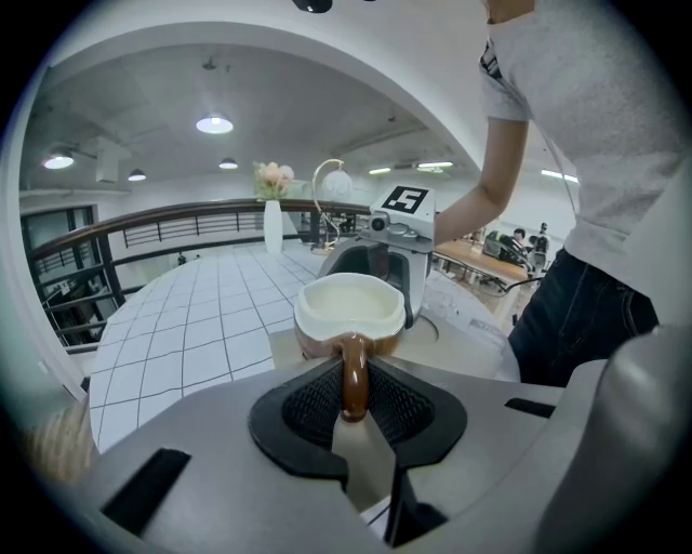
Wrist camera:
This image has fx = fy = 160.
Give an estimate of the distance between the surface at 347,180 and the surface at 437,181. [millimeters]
5739 mm
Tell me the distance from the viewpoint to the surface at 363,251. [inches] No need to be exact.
9 in
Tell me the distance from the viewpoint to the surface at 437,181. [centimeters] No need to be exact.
466 cm
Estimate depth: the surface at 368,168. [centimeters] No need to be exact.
584 cm
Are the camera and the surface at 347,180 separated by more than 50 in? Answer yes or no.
no
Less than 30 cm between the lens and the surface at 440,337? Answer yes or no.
yes
